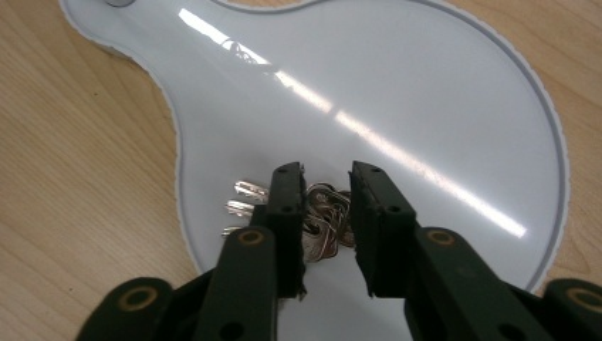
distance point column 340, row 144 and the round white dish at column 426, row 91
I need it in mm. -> Straight line: 44 mm.
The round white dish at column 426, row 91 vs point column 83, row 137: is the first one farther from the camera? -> no
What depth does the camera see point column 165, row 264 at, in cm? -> Somewhere near 15.5 cm.
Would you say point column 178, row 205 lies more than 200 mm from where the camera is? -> no
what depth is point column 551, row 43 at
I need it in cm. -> 14.1 cm or so.
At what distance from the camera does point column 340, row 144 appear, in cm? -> It's about 13.8 cm away.
